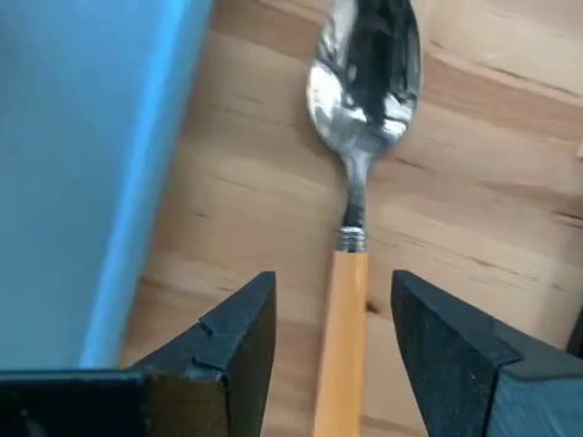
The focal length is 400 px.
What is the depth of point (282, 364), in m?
0.173
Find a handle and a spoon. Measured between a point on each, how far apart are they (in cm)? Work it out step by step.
Handle: pixel (340, 378), depth ≈ 17.0 cm
Spoon: pixel (364, 71), depth ≈ 14.8 cm
Difference in the image plane ≈ 12.4 cm
Depth difference = 17.0 - 14.8 = 2.2 cm
Distance = sqrt(difference in the image plane^2 + depth difference^2) = sqrt(12.4^2 + 2.2^2) = 12.6 cm
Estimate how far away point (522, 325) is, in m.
0.176
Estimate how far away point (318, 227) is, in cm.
16.6
